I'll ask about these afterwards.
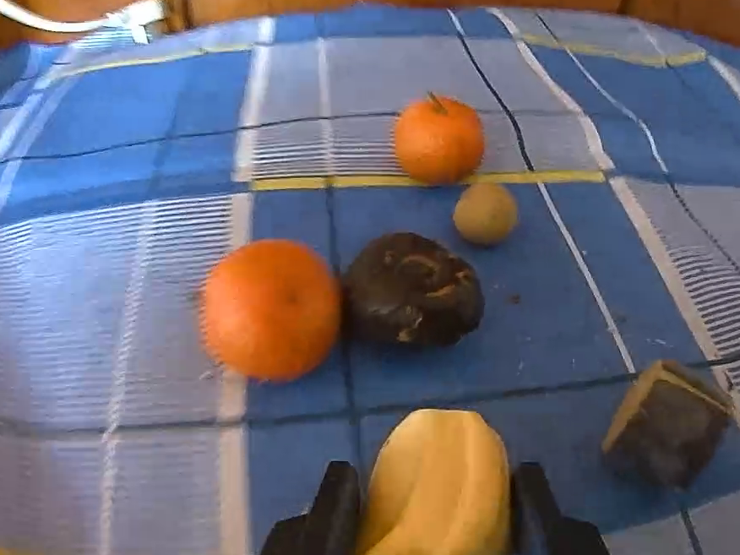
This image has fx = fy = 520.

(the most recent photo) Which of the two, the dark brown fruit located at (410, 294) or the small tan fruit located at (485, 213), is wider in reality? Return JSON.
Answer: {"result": "dark brown fruit"}
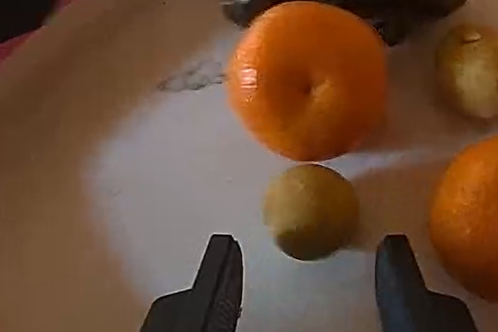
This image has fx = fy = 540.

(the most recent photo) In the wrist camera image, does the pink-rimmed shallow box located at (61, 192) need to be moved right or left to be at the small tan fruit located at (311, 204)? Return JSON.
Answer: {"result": "right"}
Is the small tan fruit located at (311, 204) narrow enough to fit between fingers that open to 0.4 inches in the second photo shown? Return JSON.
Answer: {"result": false}
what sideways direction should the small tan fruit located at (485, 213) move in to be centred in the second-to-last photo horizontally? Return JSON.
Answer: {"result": "left"}
